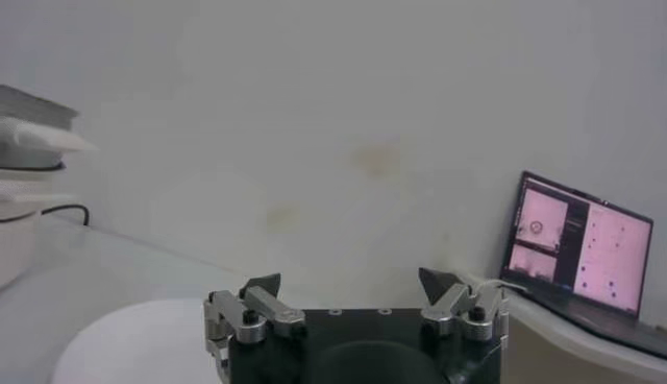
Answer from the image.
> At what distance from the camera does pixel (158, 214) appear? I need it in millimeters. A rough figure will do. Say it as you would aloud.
six hundred ninety-four millimetres
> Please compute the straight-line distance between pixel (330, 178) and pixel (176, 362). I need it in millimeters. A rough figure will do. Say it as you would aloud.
four hundred fifty-two millimetres
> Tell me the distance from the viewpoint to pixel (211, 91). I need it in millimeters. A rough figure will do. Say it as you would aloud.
six hundred ninety-two millimetres
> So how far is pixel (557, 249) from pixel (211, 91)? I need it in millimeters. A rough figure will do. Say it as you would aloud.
eight hundred twenty-six millimetres
